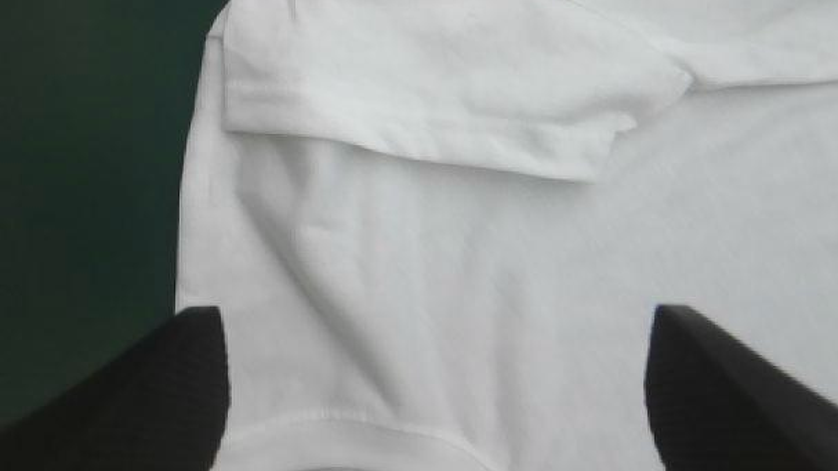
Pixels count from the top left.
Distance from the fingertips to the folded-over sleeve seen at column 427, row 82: 8.2 inches.
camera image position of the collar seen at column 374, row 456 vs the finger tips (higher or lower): Lower.
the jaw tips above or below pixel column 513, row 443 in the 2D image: Above.
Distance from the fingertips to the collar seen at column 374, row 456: 7.5 inches.
